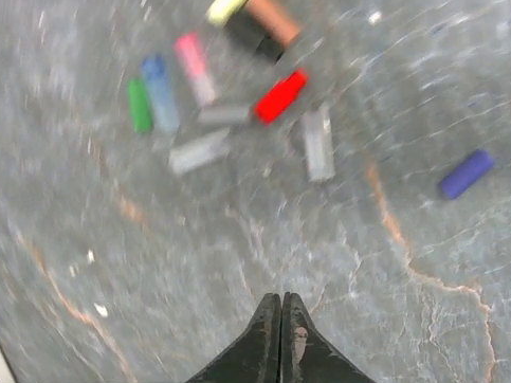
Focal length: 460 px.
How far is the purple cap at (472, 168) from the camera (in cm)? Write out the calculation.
True size ≈ 3.1 cm
Endpoints: (444, 193), (489, 154)
Size in pixels = √((489 - 444)² + (193 - 154)²) = 60 px
Depth = focal length × true size / size in pixels = 460 × 3.1 / 60 = 23.8 cm
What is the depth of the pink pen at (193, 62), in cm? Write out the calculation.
True size ≈ 4.0 cm
Endpoints: (183, 36), (209, 103)
Size in pixels = √((209 - 183)² + (103 - 36)²) = 72 px
Depth = focal length × true size / size in pixels = 460 × 4.0 / 72 = 25.6 cm
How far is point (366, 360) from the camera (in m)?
0.33
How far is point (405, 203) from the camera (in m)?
0.28
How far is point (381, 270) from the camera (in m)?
0.30
